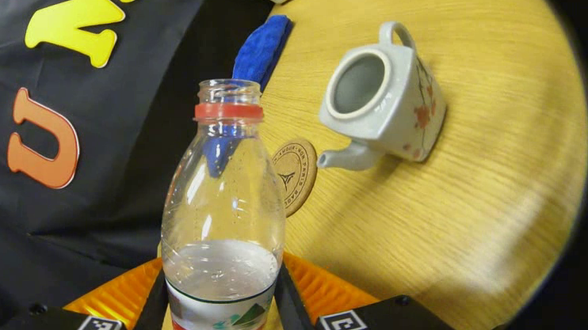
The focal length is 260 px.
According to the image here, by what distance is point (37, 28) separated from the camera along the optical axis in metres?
0.300

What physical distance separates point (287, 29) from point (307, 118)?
0.257m

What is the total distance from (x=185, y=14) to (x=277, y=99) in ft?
1.265

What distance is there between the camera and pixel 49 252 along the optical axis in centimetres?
49.4

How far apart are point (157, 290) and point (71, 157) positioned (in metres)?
0.676

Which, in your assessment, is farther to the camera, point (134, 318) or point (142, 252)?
point (142, 252)

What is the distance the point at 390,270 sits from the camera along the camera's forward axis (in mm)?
144

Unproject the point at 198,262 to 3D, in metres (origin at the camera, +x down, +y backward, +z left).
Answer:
(0.044, -0.086, 0.034)

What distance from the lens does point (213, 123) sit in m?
0.094

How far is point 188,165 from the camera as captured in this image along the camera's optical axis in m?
0.093

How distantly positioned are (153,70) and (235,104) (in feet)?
1.840

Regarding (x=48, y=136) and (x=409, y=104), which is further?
(x=48, y=136)

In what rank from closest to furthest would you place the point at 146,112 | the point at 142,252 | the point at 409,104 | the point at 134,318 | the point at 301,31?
the point at 134,318, the point at 409,104, the point at 301,31, the point at 146,112, the point at 142,252

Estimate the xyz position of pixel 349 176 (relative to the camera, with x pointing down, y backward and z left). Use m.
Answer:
(0.011, -0.211, -0.048)

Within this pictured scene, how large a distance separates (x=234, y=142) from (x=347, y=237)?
0.438 ft

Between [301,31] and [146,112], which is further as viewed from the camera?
[146,112]

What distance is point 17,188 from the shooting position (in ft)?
1.401

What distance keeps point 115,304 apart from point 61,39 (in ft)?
2.353

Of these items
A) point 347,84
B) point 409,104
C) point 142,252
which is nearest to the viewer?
point 409,104

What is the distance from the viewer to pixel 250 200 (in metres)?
0.095

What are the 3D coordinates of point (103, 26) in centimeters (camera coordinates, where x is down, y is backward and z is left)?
(-39.6, -39.9, 43.6)

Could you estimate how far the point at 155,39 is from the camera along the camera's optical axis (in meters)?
0.473

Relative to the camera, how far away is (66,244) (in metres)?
0.549
